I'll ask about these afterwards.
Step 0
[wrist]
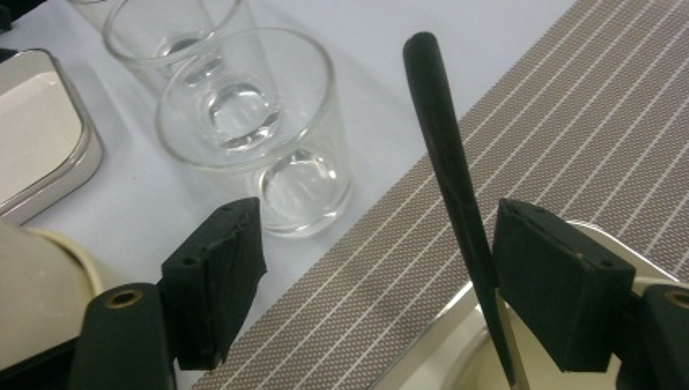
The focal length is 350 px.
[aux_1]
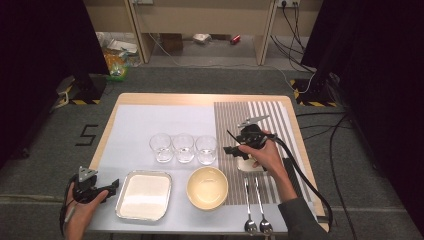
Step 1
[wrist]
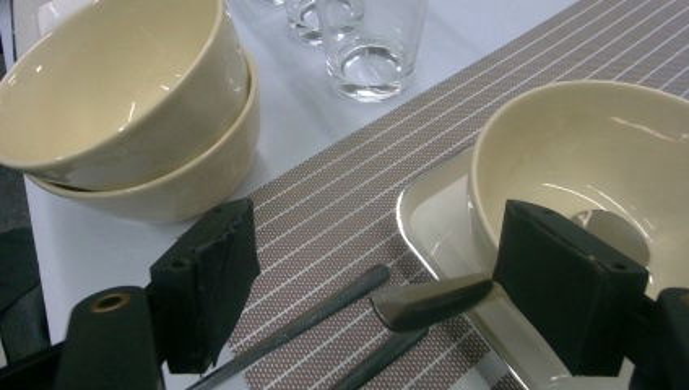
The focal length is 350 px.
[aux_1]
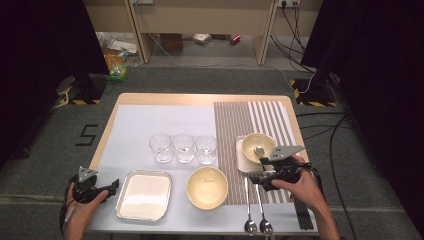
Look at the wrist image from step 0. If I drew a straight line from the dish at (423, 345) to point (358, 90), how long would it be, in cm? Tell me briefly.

Straight line: 16.2 cm.

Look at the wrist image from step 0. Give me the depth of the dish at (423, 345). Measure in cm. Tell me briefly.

Estimated at 16.3 cm.

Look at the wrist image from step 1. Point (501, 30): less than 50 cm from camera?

yes

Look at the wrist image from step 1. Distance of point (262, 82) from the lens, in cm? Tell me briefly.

About 27.6 cm.

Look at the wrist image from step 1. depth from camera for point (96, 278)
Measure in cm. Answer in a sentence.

The camera is 19.9 cm from point (96, 278).

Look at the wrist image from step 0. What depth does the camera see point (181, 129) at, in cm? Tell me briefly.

Close to 14.6 cm.

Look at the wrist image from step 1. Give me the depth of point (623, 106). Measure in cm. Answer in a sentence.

I'd estimate 16.5 cm.

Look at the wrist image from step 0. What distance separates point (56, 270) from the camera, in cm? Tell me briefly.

Approximately 12.3 cm.

